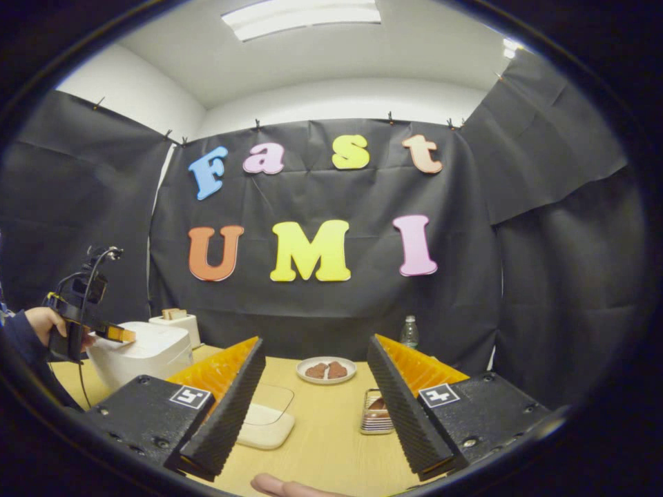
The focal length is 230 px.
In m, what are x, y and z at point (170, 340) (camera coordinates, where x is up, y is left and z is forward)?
(-0.252, 0.382, 0.381)

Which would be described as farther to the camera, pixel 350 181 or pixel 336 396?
pixel 350 181

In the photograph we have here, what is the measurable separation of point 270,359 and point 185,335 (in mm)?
409

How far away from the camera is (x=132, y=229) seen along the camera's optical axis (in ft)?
2.622

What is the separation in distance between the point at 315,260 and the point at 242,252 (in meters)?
0.346

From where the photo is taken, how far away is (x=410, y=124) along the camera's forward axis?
1158 mm

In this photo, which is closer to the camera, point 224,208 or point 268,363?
point 268,363

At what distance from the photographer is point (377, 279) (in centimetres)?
91.5

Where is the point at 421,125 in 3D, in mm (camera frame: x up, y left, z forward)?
(914, -611, 1152)

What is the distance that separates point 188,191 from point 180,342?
3.040 ft

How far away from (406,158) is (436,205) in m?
0.355

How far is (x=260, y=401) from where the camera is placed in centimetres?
42.3

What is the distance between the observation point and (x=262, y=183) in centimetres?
107.1

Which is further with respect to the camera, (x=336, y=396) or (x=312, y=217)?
(x=312, y=217)

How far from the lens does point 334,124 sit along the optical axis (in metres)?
1.174

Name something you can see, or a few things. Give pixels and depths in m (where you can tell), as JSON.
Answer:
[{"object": "rice box", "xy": [266, 417]}, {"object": "chopstick holder", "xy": [377, 415], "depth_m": 0.285}, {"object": "cooker", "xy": [143, 352]}]

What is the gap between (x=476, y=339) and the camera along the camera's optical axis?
2.627ft

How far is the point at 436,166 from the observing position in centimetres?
104.5
